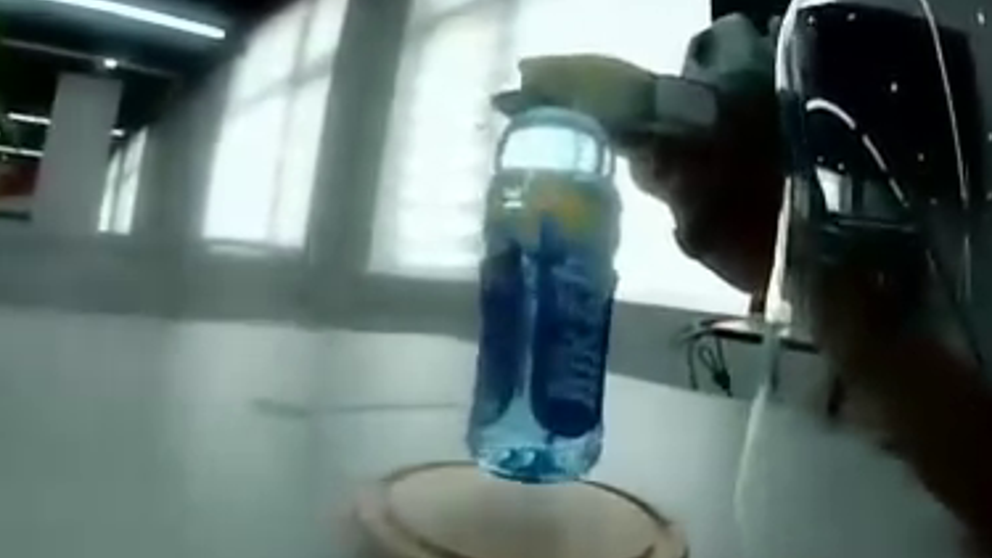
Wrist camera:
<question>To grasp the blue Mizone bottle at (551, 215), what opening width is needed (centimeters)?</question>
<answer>Probably around 6.1 centimeters.</answer>
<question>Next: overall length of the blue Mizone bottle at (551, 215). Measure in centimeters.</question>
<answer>Roughly 17.6 centimeters.</answer>
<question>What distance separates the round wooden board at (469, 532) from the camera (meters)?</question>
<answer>Roughly 0.248 meters.</answer>
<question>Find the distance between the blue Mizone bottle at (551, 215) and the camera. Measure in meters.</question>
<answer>Depth: 0.245 meters.</answer>
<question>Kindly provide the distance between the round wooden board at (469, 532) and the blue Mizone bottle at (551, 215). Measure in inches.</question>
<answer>The distance is about 5.9 inches.</answer>
